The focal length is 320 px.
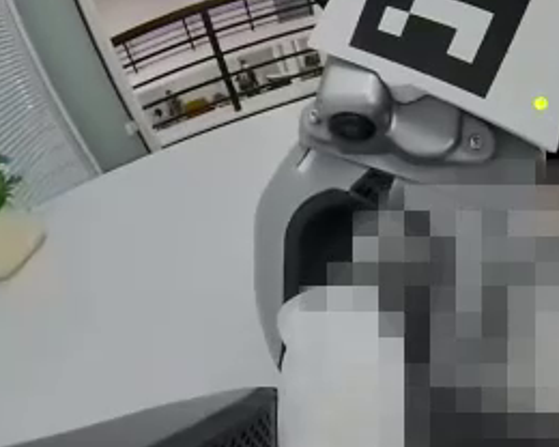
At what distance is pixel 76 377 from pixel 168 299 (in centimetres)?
10.4

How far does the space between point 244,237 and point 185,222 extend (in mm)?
88

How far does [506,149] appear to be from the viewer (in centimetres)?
9.6

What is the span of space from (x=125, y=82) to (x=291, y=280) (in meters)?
2.594

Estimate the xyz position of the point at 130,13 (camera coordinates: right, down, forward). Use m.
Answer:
(-2.226, -2.933, 4.054)

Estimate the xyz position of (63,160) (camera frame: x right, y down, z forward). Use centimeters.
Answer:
(-99.2, -28.2, 137.3)

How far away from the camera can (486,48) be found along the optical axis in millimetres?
74

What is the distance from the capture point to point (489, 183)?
10.2cm

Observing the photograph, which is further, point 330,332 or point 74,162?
point 74,162

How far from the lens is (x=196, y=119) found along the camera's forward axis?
334.7 centimetres

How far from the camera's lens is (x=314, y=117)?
127 mm

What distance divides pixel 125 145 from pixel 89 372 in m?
2.413

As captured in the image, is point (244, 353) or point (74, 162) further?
point (74, 162)

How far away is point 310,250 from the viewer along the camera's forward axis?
155 mm

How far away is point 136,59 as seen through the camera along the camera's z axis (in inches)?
130.42

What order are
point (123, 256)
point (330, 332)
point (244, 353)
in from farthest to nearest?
point (123, 256) > point (244, 353) > point (330, 332)

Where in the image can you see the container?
[345,402]

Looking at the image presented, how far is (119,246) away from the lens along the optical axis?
36.6 centimetres
